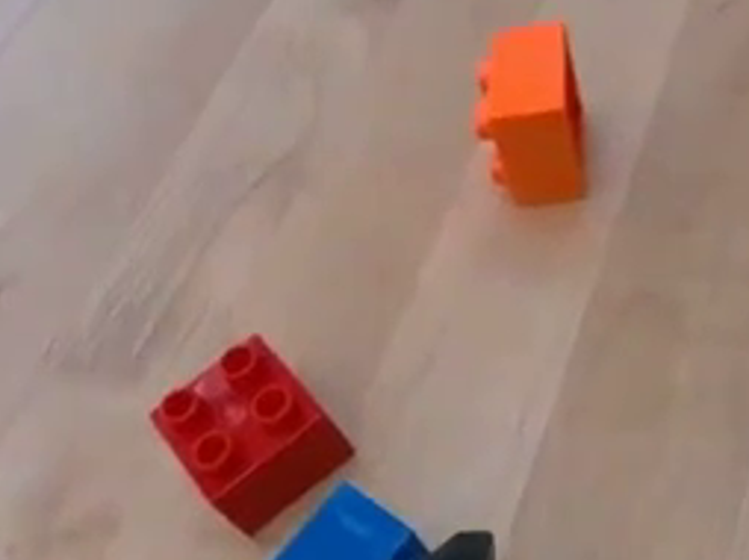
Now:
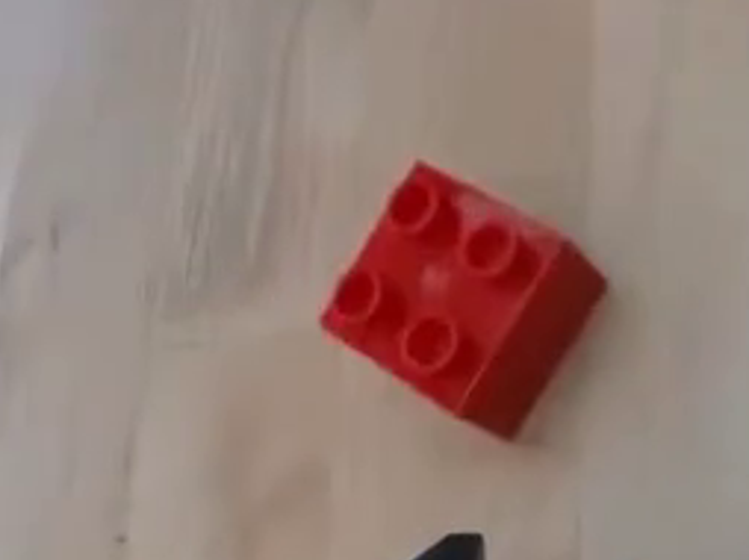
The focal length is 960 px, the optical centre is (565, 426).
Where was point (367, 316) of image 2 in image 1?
[180, 421]
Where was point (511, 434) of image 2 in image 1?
[252, 532]
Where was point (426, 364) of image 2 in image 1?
[202, 463]
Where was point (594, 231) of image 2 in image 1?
[364, 412]
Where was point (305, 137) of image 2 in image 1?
[202, 288]
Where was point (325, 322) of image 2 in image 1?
[153, 415]
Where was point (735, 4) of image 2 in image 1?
[504, 303]
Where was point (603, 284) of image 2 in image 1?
[351, 452]
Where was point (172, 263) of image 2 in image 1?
[73, 341]
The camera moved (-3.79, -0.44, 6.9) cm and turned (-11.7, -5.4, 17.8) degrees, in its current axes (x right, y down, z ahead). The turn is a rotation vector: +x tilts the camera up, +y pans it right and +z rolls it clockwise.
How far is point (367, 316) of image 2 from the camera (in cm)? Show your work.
Same point in image 1: (180, 421)
Lens distortion: small
Without the rotation = (180, 421) rotated by (11.7, 5.4, -17.8) degrees = (264, 331)
Parallax in x = 264 − 367 = -103 px
Pixels from centre = 264 − 565 = -301 px
Depth = (focal length × move right − pixels from centre × move ahead) / parallax = (960 × (-3.79) − (-301) × 6.9) / (-103) = (-3638.4 − (-2076.9)) / (-103) = -1561.5 / (-103) = 15.2 cm
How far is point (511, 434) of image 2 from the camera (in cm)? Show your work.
Same point in image 1: (252, 532)
Lens distortion: small
Without the rotation = (252, 532) rotated by (11.7, 5.4, -17.8) degrees = (367, 412)
Parallax in x = 367 − 511 = -144 px
Pixels from centre = 367 − 565 = -198 px
Depth = (focal length × move right − pixels from centre × move ahead) / parallax = (960 × (-3.79) − (-198) × 6.9) / (-144) = (-3638.4 − (-1366.2)) / (-144) = -2272.2 / (-144) = 15.8 cm
